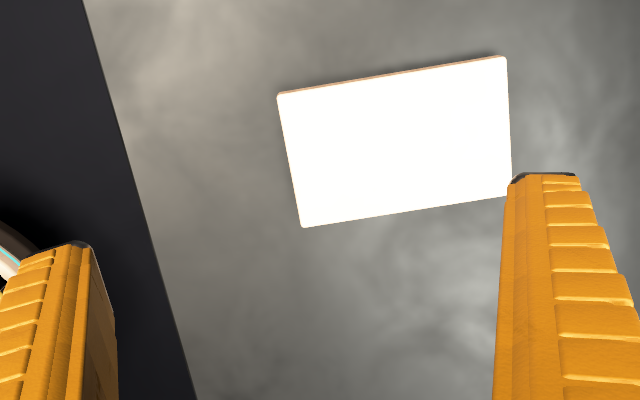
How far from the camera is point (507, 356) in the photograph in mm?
87

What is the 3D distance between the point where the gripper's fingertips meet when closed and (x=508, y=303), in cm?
7.8

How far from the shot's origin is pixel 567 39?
0.264m

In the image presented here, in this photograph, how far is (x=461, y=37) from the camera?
262mm

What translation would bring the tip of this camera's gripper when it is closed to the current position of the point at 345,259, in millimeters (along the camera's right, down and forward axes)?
(19, 18, 134)

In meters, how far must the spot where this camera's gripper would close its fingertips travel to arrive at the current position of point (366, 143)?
0.113

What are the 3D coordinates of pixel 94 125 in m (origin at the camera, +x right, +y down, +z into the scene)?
(-0.368, -0.122, 0.898)

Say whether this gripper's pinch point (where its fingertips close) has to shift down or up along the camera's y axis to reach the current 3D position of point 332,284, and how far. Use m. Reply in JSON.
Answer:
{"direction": "down", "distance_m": 0.032}

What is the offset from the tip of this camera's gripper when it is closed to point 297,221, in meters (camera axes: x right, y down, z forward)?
(-0.007, -0.003, 0.126)

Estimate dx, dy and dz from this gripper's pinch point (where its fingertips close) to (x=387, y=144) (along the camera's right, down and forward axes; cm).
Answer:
(3.8, -4.2, 10.2)

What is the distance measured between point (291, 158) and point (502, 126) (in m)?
0.104

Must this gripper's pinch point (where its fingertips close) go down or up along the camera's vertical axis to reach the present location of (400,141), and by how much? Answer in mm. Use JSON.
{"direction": "up", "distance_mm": 44}

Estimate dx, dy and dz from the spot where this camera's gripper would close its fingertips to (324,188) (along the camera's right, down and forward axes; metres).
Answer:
(0.007, -0.021, 0.109)

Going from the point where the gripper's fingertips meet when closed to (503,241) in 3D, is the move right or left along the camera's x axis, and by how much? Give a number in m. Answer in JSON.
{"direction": "right", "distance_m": 0.046}

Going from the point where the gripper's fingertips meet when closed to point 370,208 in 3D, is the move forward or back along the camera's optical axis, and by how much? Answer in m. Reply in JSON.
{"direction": "forward", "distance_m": 0.113}

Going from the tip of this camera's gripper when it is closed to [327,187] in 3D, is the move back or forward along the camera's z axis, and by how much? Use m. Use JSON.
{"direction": "forward", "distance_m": 0.109}

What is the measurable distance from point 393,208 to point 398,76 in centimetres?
6.6

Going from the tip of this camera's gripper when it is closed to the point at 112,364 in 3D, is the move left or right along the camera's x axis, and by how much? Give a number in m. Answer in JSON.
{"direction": "left", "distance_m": 0.047}

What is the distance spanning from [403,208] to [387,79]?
66mm

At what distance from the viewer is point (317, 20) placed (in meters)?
0.259
